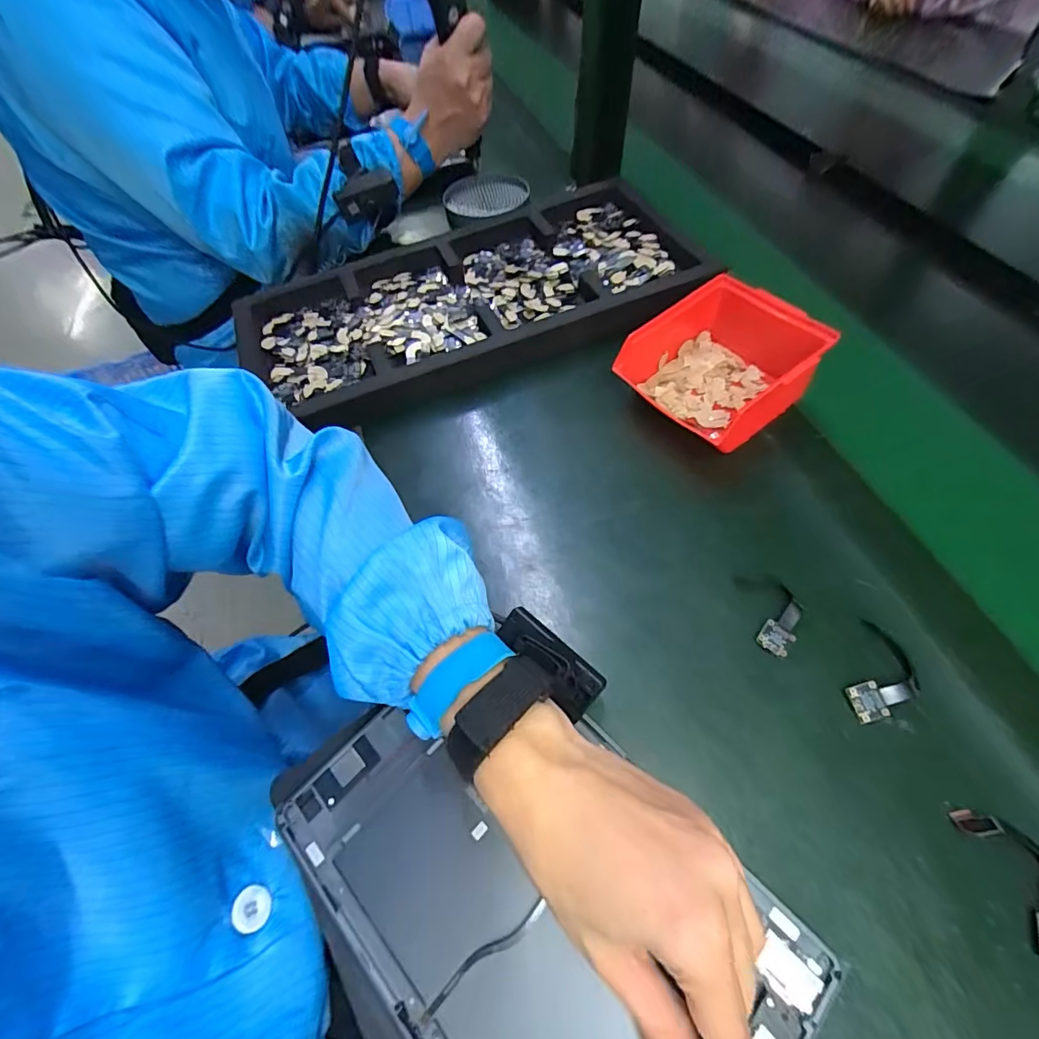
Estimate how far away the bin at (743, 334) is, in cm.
42.2
